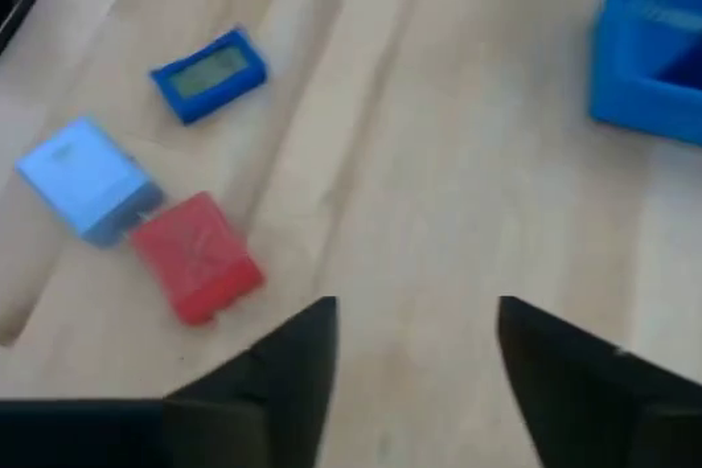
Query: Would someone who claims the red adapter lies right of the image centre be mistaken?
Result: Yes
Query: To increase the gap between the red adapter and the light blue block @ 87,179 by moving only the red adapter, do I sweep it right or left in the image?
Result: Right
